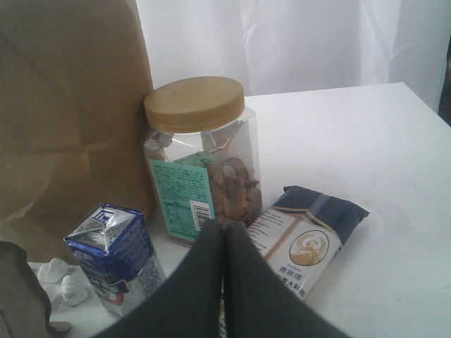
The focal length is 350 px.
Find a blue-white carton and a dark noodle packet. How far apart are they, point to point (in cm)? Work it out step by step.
Blue-white carton: pixel (112, 258), depth ≈ 25.7 cm
Dark noodle packet: pixel (306, 235), depth ≈ 34.4 cm
Offset in the image plane ≈ 16.3 cm
Depth offset = 34.4 − 25.7 = 8.7 cm
Straight-line distance = √(offset in the image plane² + depth offset²) = √(16.3² + 8.7²) = 18.5 cm
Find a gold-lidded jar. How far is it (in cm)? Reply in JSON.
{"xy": [200, 159], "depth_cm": 32.2}
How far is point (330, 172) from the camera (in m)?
0.477
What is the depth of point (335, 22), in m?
0.742
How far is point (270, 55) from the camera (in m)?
0.792
